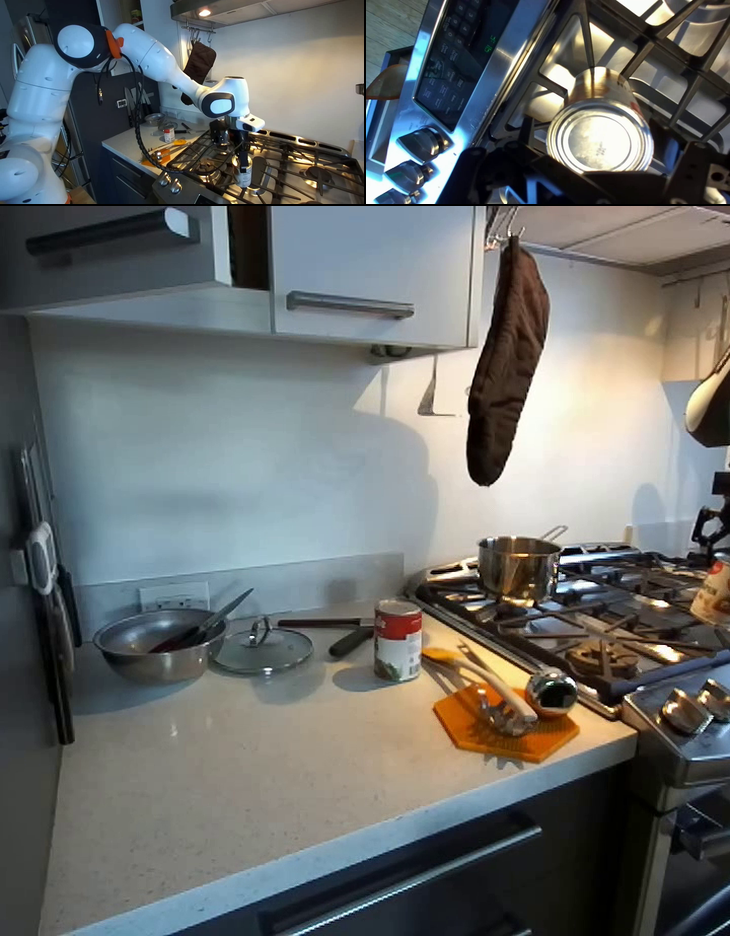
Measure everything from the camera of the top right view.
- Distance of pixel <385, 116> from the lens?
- Roughly 1041 mm.
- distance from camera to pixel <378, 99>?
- 907 mm from the camera.
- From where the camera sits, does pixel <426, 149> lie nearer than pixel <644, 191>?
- No
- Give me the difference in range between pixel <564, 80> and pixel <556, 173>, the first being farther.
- Approximately 237 mm.
